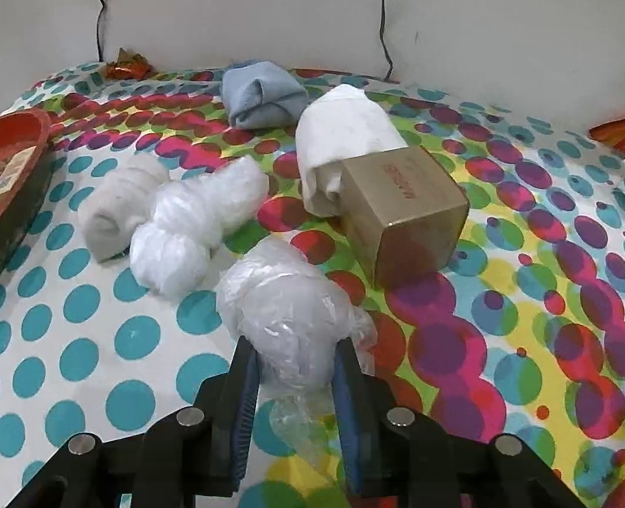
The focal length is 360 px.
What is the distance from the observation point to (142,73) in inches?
14.57

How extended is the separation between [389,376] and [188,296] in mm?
100

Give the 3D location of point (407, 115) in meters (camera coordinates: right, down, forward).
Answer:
(0.077, -0.110, 0.268)

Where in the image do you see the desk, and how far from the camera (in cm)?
(73, 362), 14.4 cm

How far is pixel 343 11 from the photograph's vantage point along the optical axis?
272 millimetres

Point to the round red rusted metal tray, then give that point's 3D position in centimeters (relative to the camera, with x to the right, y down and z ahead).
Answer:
(20,185), at (-19.5, -4.6, 18.2)

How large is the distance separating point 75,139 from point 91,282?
0.199 metres

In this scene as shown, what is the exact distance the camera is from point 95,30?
35.4 centimetres

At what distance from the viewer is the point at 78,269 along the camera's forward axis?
0.596 ft

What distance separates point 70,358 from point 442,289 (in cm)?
18.6

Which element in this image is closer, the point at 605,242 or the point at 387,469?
the point at 387,469

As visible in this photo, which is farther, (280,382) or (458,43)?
(458,43)

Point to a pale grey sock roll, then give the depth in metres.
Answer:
[120, 203], 0.168 metres

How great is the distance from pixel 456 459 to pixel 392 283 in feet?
0.342

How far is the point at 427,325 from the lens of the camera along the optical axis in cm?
15.3

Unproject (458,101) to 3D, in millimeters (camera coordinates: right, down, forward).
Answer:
(131, -135, 284)

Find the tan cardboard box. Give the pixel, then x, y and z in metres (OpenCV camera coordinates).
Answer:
[406,215], at (0.036, -0.015, 0.136)

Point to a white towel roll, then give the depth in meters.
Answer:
[344, 138], 0.173 meters

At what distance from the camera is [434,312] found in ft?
0.516

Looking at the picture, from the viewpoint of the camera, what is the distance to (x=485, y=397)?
0.425ft

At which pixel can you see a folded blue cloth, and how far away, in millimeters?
[261, 94], 225 millimeters

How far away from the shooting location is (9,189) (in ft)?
0.637

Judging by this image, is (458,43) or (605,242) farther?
(458,43)
